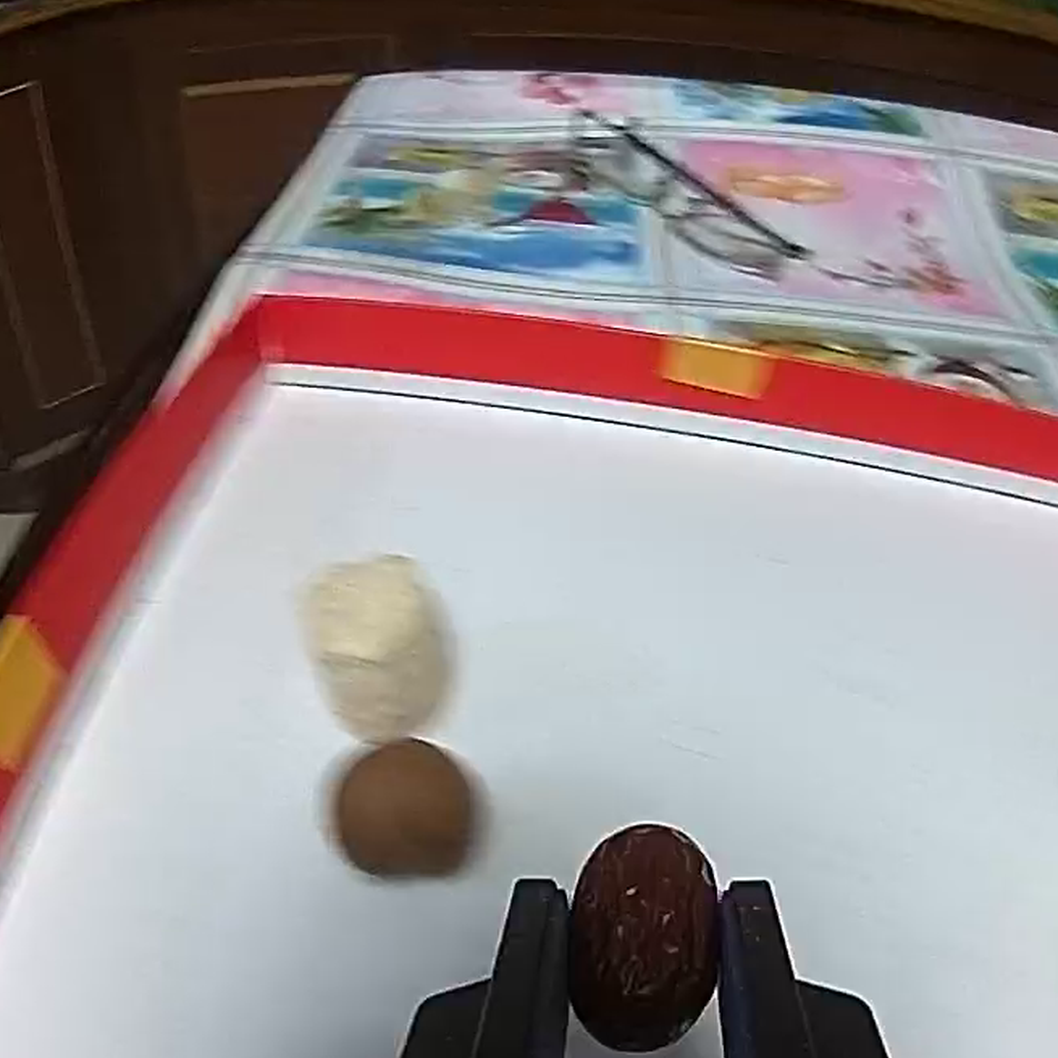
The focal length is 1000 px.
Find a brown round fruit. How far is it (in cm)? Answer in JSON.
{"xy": [648, 889], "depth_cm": 11.3}
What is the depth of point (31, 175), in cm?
94.5
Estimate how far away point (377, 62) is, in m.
0.96
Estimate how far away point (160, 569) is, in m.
0.20
